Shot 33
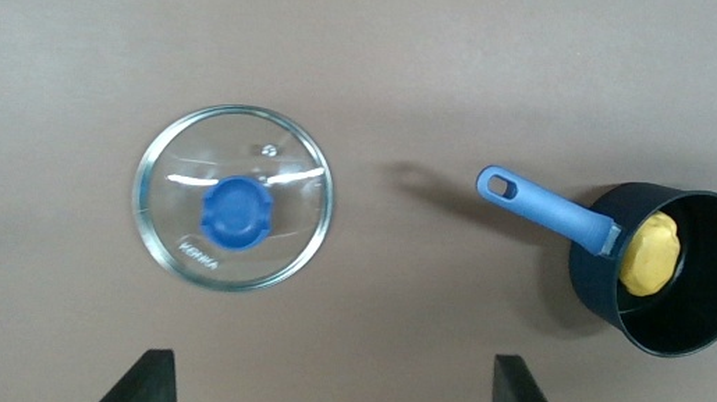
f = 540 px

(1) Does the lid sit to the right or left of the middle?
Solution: left
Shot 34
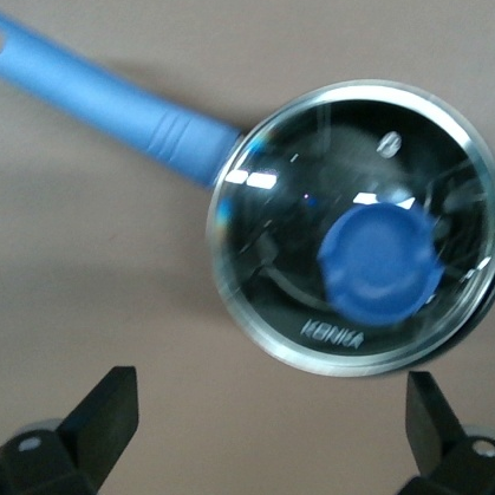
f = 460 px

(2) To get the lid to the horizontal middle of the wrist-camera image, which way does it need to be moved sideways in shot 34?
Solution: left
